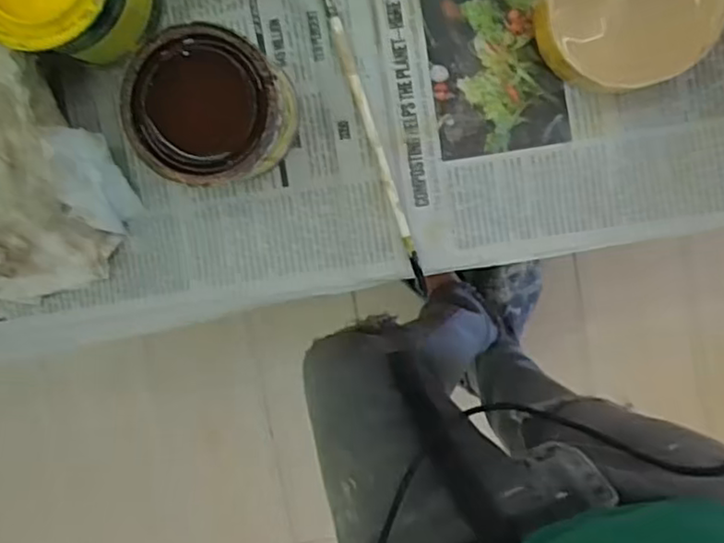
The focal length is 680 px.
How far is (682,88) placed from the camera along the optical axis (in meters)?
0.36

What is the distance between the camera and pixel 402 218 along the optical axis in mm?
372

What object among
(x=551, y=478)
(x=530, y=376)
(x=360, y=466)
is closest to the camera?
(x=551, y=478)

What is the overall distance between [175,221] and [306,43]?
0.404 feet

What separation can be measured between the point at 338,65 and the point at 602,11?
139 mm

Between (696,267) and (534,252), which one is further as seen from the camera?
(696,267)

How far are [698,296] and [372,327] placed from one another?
70.5 centimetres

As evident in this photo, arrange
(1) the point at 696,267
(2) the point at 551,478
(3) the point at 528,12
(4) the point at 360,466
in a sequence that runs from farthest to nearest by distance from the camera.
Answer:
(1) the point at 696,267, (4) the point at 360,466, (2) the point at 551,478, (3) the point at 528,12

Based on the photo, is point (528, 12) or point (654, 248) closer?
point (528, 12)

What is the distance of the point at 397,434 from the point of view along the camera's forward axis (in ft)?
1.98

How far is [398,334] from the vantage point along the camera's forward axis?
781mm

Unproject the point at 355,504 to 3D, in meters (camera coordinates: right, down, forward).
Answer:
(-0.006, 0.195, 0.584)

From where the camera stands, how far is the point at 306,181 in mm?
379

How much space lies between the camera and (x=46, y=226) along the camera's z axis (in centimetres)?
37.5

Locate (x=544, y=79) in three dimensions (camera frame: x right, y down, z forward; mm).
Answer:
(99, -105, 366)

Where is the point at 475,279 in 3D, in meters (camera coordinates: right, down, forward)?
(0.193, 0.013, 1.163)

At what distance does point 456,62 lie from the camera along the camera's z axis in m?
0.36

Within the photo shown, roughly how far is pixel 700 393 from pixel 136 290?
1.11 metres

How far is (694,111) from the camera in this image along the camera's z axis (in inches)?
14.37

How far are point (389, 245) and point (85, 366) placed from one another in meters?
0.85

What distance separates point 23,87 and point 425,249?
0.22 m

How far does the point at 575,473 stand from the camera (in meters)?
0.49
